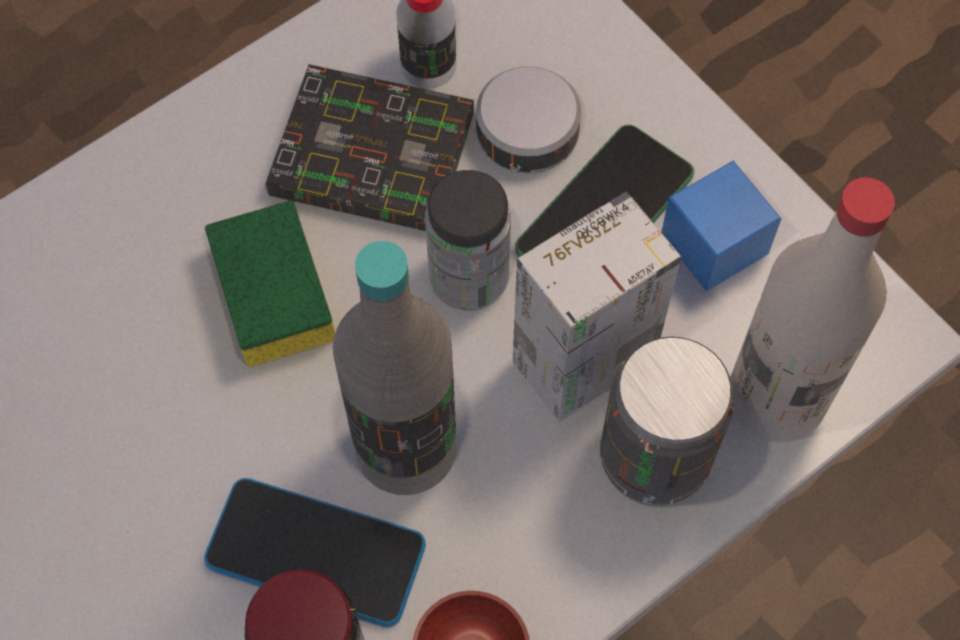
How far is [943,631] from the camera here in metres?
1.710

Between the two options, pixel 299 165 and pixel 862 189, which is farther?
pixel 299 165

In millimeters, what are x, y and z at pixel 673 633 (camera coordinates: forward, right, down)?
(1710, 218, 353)

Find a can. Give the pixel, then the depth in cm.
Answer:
[528,119], 121.7 cm

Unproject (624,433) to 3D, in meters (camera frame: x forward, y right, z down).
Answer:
(1.026, 0.097, 0.077)

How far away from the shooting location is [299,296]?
114.7 centimetres

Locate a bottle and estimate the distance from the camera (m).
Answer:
(813, 319), 0.962 m

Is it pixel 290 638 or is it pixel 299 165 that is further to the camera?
pixel 299 165

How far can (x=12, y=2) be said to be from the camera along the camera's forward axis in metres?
2.077

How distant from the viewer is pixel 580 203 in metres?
1.215

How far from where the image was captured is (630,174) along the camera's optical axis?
1.226 m

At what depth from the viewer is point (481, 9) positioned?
4.281ft

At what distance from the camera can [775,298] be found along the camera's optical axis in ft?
3.210

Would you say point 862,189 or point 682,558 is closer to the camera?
point 862,189

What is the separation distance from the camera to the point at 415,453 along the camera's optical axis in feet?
3.427

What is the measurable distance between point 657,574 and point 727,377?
0.549 feet

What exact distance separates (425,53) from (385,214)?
0.136 m

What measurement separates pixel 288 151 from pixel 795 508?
83.7 centimetres

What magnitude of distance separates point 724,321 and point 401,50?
0.342 meters
